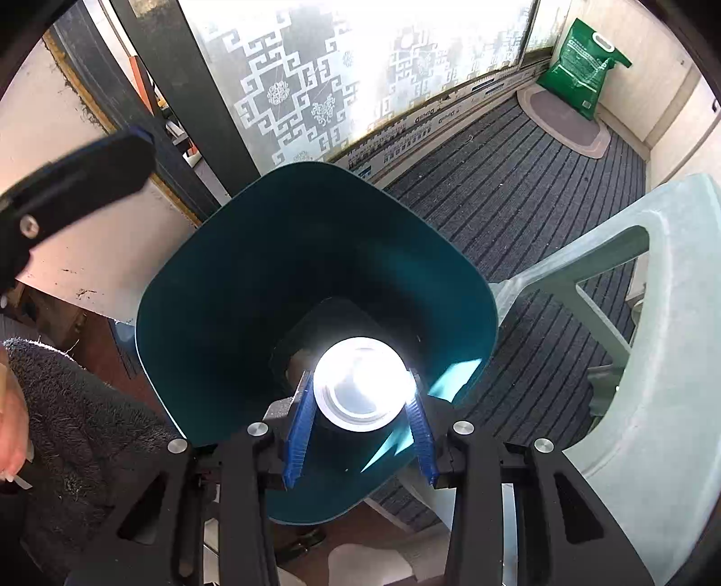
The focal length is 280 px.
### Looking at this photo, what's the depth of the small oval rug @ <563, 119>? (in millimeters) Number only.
610

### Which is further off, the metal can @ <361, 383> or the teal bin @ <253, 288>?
teal bin

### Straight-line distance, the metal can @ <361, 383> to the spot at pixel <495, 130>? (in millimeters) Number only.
780

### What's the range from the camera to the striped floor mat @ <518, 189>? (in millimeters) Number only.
523

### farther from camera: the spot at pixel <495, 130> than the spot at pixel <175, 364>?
Yep

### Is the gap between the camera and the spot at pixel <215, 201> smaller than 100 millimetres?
Nope

